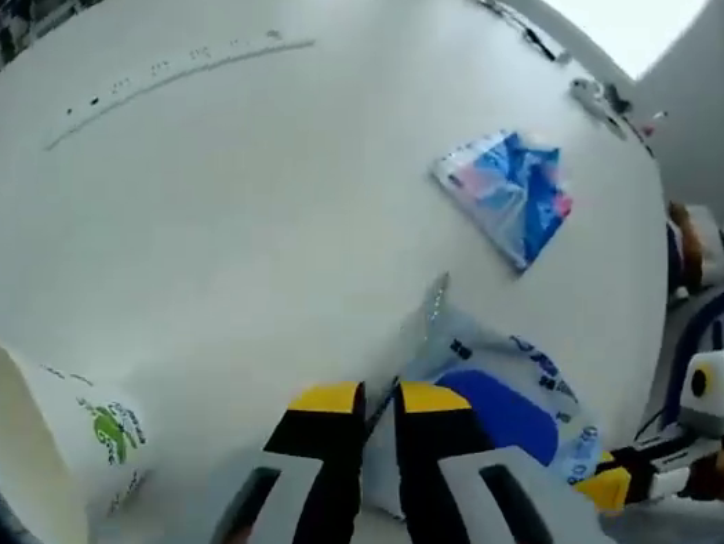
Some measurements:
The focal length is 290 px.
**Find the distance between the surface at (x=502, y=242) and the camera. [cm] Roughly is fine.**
Around 20 cm.

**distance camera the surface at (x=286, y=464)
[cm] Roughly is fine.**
Depth: 6 cm.

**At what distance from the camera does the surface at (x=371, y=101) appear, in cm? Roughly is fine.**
Looks like 22 cm.

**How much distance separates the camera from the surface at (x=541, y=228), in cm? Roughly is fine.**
I'd say 21 cm.

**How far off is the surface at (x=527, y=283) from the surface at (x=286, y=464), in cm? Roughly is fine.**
Roughly 20 cm.

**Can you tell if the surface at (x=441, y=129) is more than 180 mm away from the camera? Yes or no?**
yes

